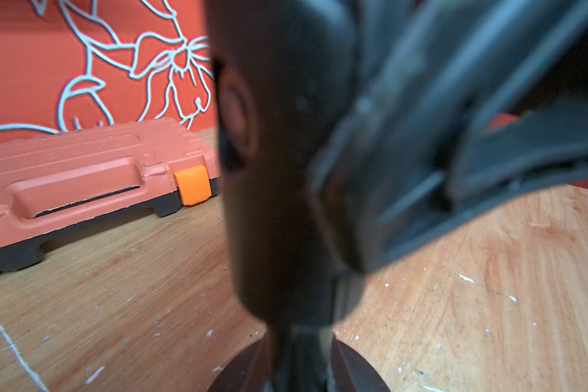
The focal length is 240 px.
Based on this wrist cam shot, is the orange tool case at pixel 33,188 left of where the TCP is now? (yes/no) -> Yes.
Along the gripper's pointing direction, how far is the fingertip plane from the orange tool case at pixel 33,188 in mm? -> 142 mm.
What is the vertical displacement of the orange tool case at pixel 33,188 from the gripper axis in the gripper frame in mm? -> Up by 3 mm.
